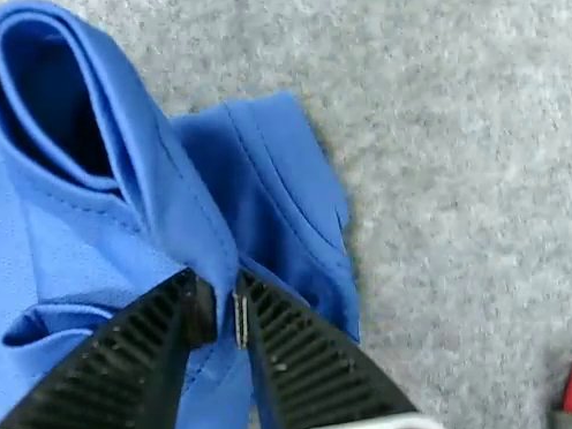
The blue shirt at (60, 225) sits 16 centimeters from the camera.
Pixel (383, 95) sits 20 centimeters from the camera.
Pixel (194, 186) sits 12 centimeters from the camera.
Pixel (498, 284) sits 22 centimeters from the camera.
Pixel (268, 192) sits 18 centimeters from the camera.
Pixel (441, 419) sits 22 centimeters from the camera.
